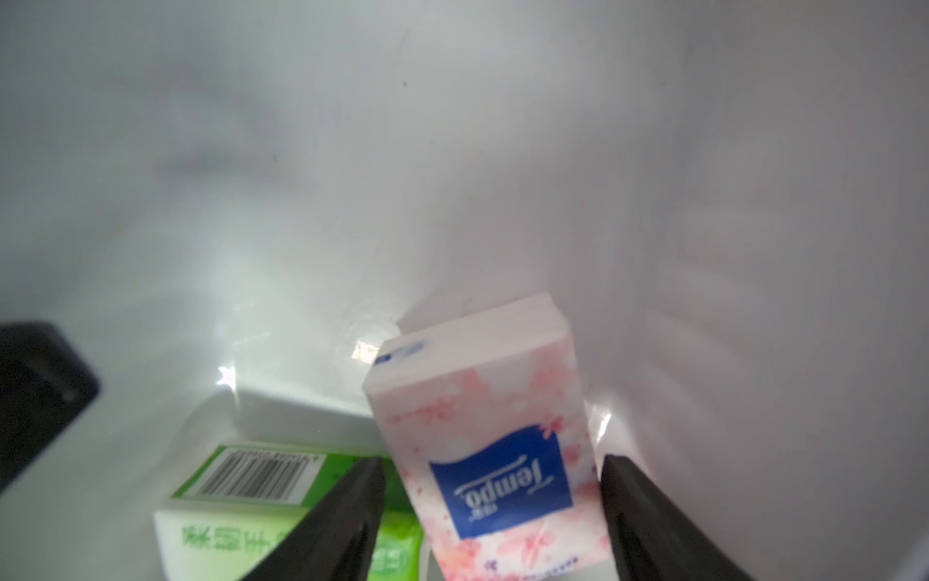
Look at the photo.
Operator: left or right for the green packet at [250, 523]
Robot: left
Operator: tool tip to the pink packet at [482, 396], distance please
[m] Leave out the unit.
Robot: 0.031
